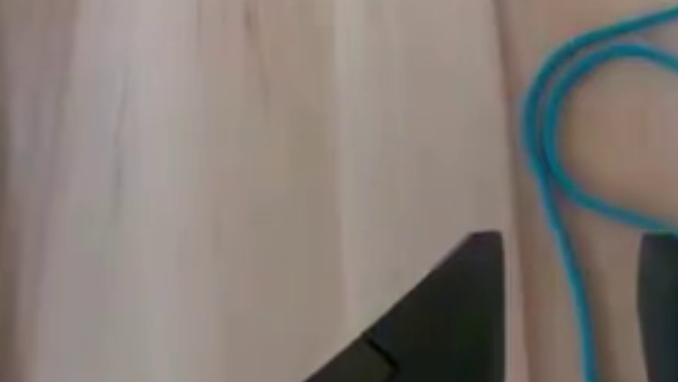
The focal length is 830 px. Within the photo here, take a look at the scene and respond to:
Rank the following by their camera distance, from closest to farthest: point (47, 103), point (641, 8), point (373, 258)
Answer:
point (641, 8)
point (373, 258)
point (47, 103)

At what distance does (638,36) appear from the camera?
0.498 feet

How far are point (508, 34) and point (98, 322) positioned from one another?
4.24 inches

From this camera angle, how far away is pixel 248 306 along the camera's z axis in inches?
7.15

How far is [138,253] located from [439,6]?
0.273 feet

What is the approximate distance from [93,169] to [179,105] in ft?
0.079

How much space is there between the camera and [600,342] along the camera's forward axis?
159mm

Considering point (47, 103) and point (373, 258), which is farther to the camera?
point (47, 103)

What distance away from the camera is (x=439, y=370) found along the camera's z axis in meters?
0.069

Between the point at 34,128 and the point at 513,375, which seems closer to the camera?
the point at 513,375

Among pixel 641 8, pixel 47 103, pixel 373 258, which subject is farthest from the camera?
pixel 47 103

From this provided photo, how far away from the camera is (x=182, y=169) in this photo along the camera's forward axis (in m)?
0.184

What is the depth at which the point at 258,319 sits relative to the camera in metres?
0.181

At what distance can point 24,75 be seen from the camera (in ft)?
0.637

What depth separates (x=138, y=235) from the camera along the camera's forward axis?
18.8 centimetres

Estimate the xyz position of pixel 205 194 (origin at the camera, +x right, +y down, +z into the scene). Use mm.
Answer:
(-27, 0, 183)

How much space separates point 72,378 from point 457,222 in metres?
0.092

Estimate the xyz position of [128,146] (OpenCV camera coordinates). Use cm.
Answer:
(-4.4, -1.0, 18.8)

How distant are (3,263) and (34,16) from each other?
55mm

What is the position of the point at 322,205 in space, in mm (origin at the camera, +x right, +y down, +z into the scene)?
(-3, 3, 175)

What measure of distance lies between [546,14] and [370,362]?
106mm

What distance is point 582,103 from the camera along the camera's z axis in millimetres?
156
